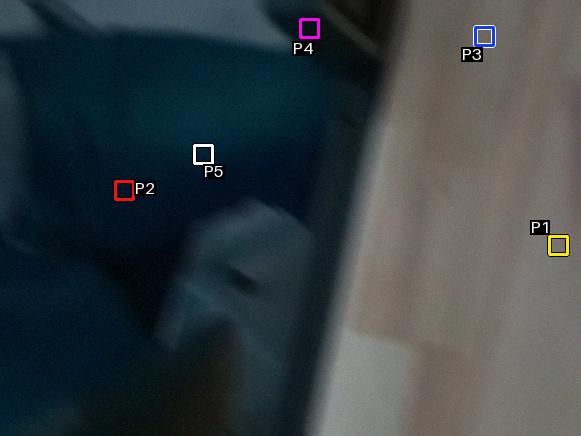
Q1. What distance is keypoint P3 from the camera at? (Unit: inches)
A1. roughly 9.1 in

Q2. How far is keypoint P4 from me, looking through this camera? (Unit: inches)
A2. roughly 9.1 in

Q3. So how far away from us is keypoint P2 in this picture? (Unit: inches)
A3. roughly 27.0 in

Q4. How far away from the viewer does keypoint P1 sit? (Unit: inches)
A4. roughly 7.7 in

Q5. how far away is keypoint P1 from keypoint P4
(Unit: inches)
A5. roughly 4.5 in

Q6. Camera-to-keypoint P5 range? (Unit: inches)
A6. roughly 26.2 in

